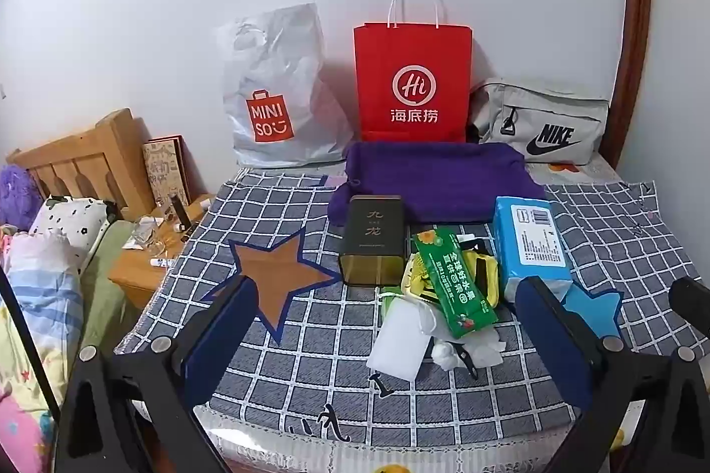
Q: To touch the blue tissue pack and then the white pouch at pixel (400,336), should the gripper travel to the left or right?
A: left
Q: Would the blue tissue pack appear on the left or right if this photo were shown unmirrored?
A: right
